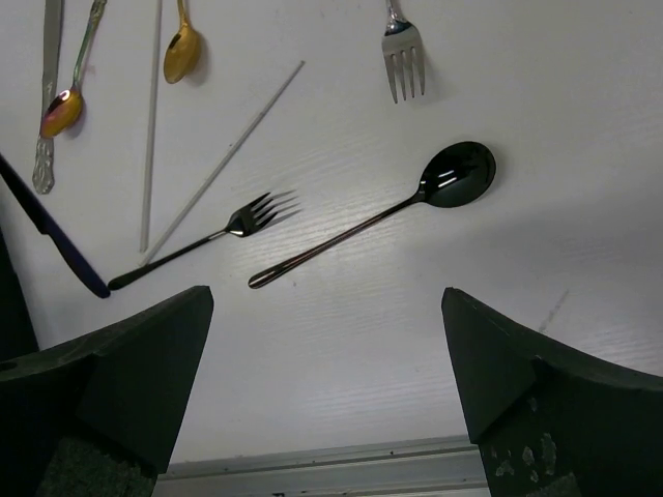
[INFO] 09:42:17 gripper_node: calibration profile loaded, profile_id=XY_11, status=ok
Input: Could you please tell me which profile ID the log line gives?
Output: The profile ID in the log line is XY_11.
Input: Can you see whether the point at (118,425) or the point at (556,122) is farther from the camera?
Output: The point at (556,122)
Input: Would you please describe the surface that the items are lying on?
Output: They are lying on a flat, whitish surface, like a tabletop.
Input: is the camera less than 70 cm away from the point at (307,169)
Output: Yep
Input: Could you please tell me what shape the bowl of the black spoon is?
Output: The bowl of the black spoon is oval.
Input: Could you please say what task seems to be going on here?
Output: The gripper seems to be getting ready to pick up or sort cutlery.
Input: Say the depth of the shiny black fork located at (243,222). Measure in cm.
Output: Roughly 33 cm
